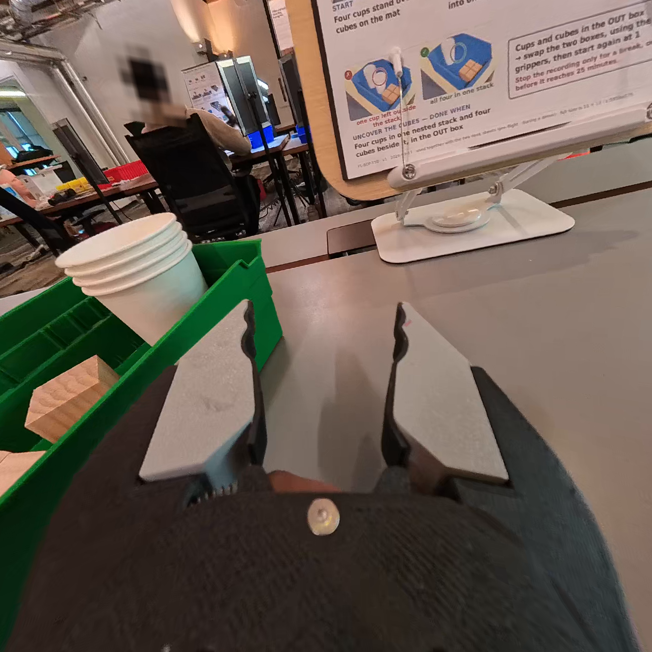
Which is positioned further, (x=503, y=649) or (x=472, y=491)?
(x=472, y=491)

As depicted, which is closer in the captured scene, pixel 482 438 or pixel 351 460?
pixel 482 438

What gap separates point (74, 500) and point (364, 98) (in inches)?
12.01

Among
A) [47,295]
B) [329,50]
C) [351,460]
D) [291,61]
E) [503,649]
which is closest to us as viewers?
[503,649]

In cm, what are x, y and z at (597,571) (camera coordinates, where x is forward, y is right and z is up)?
(4.7, 4.6, -4.2)

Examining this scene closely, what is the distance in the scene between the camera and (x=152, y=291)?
0.693ft

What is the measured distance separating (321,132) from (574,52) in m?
0.208

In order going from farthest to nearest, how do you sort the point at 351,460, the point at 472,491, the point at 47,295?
the point at 47,295 > the point at 351,460 > the point at 472,491

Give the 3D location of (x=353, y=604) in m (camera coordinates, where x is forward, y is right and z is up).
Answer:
(0.040, 0.004, -0.041)

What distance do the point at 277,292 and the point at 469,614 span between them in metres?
0.345

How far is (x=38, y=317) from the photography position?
0.837 feet

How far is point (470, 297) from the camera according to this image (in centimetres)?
26.9

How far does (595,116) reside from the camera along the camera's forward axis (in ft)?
0.737

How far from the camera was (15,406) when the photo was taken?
23.8 centimetres

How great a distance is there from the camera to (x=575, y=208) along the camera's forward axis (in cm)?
34.8

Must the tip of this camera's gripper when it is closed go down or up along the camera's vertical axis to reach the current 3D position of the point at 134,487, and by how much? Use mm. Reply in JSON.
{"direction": "down", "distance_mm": 48}

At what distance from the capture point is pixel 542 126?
23.0 centimetres

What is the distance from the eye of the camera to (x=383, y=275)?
33.5cm

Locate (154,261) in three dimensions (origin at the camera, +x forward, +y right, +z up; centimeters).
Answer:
(20.1, -12.7, 4.7)

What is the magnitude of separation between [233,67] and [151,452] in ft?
6.300

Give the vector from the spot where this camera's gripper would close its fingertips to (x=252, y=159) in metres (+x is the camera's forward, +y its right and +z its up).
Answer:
(1.713, -0.501, 1.124)

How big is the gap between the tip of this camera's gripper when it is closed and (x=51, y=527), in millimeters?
125

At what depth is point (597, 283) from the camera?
0.243 metres

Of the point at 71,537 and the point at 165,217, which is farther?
the point at 165,217

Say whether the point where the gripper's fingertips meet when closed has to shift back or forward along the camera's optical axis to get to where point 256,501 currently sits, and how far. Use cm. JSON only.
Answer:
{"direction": "back", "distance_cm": 10.1}

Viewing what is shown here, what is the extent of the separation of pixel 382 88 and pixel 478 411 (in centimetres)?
27.5

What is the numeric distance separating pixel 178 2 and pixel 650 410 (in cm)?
780.6
